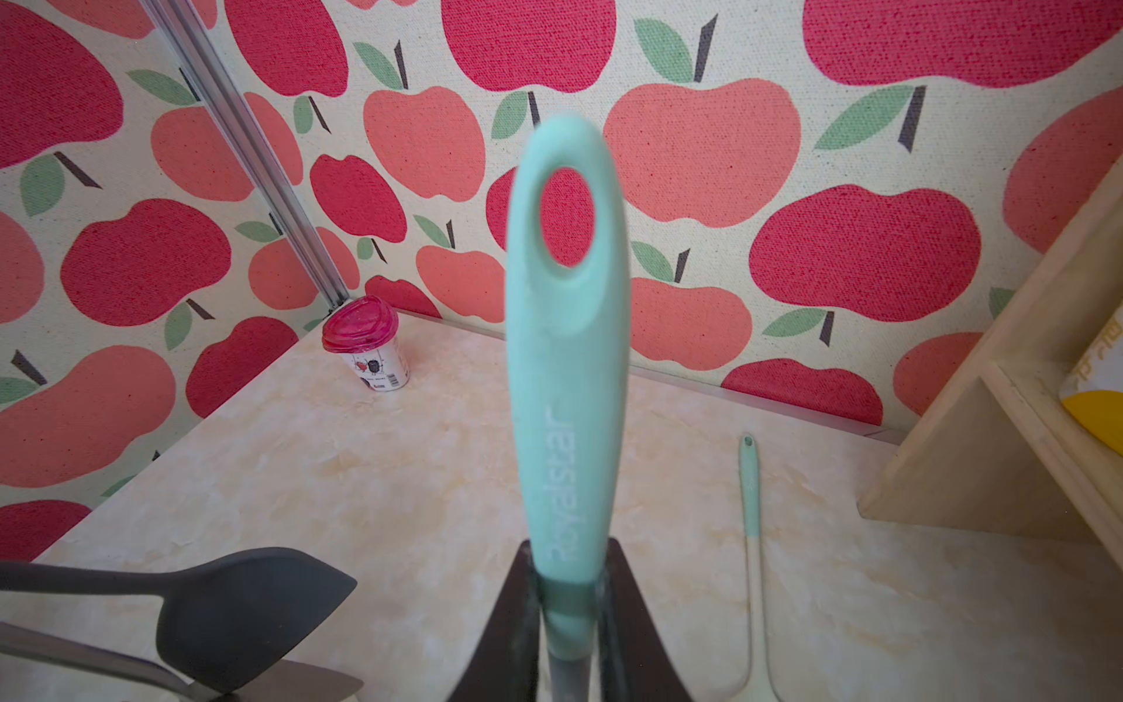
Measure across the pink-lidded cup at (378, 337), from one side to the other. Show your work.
Real size ≈ 9.1 cm
Opposite edges: (352, 368), (397, 316)
Size in pixels = √((397 - 352)² + (368 - 316)²) = 69 px
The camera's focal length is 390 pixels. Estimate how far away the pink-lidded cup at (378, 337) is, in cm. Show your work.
Distance from the camera = focal length × real size / size in pixels = 390 × 9.1 / 69 = 51.4 cm
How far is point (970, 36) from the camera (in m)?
0.280
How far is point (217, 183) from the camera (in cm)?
60.2
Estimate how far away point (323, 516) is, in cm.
45.6
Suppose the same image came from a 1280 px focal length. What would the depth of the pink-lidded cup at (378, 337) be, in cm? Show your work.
Distance from the camera = focal length × real size / size in pixels = 1280 × 9.1 / 69 = 168.8 cm
